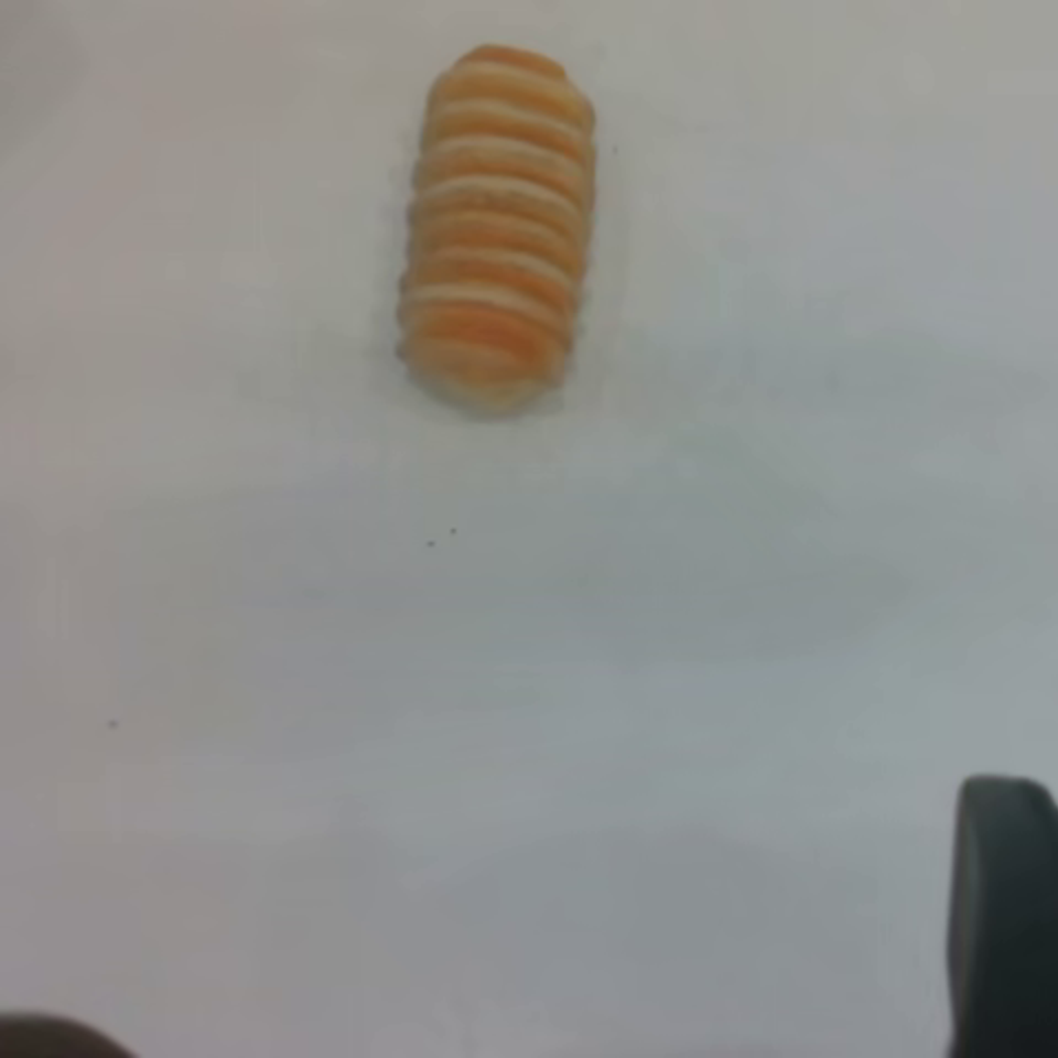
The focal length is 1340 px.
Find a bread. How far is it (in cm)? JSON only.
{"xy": [497, 225], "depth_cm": 46.4}
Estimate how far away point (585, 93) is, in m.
0.550
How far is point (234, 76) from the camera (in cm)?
53.8
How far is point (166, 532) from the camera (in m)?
0.451
